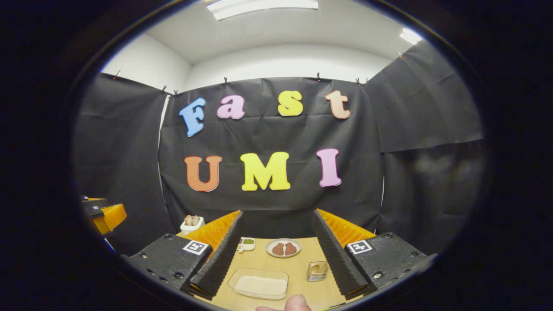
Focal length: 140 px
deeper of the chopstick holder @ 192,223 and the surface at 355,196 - the surface at 355,196
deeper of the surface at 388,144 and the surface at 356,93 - the surface at 356,93
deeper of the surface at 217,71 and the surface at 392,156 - the surface at 217,71
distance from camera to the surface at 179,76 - 118cm
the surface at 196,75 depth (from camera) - 129cm
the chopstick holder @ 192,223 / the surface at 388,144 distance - 153cm
